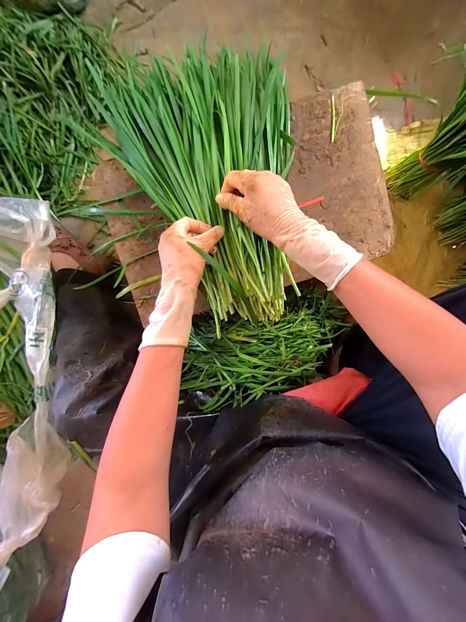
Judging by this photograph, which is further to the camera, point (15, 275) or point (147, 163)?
point (15, 275)

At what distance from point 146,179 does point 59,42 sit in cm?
66.5

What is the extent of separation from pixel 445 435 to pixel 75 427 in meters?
0.476

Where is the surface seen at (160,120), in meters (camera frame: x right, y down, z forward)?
(-0.113, -0.298, 0.381)

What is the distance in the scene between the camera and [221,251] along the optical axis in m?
0.369

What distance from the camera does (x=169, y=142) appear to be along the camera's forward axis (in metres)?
0.374

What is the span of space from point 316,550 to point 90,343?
481 mm

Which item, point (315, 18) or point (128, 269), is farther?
point (315, 18)

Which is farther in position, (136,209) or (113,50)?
(113,50)

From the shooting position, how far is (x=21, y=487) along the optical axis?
0.426 meters

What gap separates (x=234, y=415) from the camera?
0.414 meters

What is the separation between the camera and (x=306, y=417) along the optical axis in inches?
14.43

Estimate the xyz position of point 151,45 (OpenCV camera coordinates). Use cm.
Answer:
(-24.5, -79.8, 73.4)

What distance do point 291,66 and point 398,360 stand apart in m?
0.894

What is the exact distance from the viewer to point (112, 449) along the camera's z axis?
10.46 inches

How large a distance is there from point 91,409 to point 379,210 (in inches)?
23.17

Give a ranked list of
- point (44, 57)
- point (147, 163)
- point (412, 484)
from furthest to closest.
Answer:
point (44, 57)
point (147, 163)
point (412, 484)

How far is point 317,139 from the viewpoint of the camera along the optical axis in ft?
1.375

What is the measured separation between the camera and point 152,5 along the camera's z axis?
721mm

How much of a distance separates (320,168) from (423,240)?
0.516m

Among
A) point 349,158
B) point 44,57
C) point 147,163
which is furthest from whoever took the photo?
point 44,57

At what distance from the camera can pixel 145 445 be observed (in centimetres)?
27.0

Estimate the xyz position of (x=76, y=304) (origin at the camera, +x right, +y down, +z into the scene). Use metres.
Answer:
(-0.362, -0.015, 0.564)
